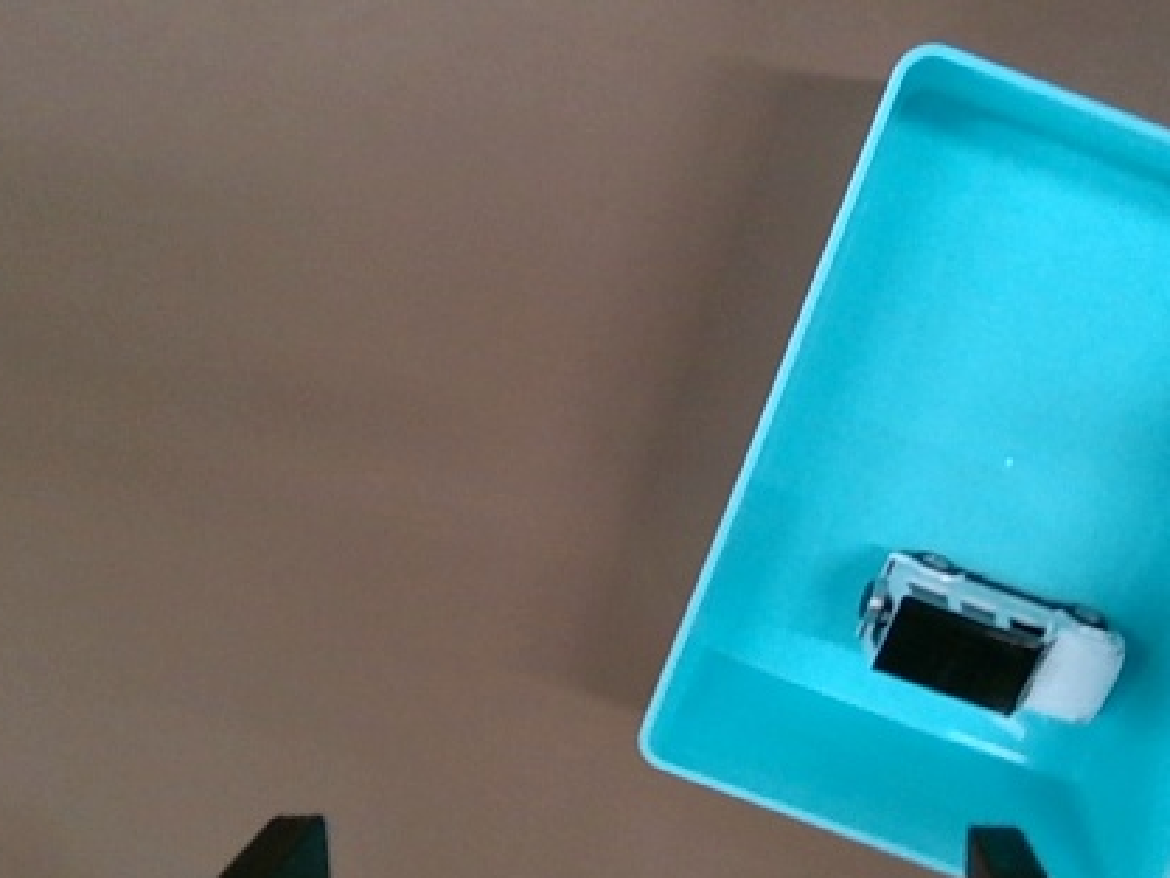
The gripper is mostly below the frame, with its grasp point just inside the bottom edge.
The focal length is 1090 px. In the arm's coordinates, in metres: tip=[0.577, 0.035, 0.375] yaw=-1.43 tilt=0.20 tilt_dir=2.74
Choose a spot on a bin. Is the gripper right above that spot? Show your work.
Bin: pixel (778, 506)
Where the gripper would land: (772, 375)
Offset right in the picture: about 0.003 m
Offset up in the picture: about -0.057 m
Picture right, in the arm's axes = (cos(yaw), sin(yaw)) = (cos(-1.43), sin(-1.43)) = (0.140, -0.990)
Picture up, in the arm's axes = (-sin(yaw), cos(yaw)) = (0.990, 0.140)
Move = offset right * picture right + offset up * picture up = 0.003 * (0.140, -0.990) + (-0.057) * (0.990, 0.140) = (-0.056, -0.011) m
New position = tip + move = (0.577, 0.035) + (-0.056, -0.011) = (0.521, 0.024) m
Distance to move = sqrt((-0.056)^2 + (-0.011)^2) = 0.057 m
Lined up (within 0.02 m)? 0.057 >= 0.02, so no
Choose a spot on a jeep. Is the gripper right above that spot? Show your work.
Jeep: pixel (994, 643)
Where the gripper would land: (772, 375)
Offset right in the picture: about 0.098 m
Offset up in the picture: about -0.108 m
Picture right, in the arm's axes = (cos(yaw), sin(yaw)) = (cos(-1.43), sin(-1.43)) = (0.140, -0.990)
Picture up, in the arm's axes = (-sin(yaw), cos(yaw)) = (0.990, 0.140)
Move = offset right * picture right + offset up * picture up = 0.098 * (0.140, -0.990) + (-0.108) * (0.990, 0.140) = (-0.093, -0.112) m
New position = tip + move = (0.577, 0.035) + (-0.093, -0.112) = (0.484, -0.077) m
Distance to move = sqrt((-0.093)^2 + (-0.112)^2) = 0.146 m
Lined up (within 0.02 m)? 0.146 >= 0.02, so no
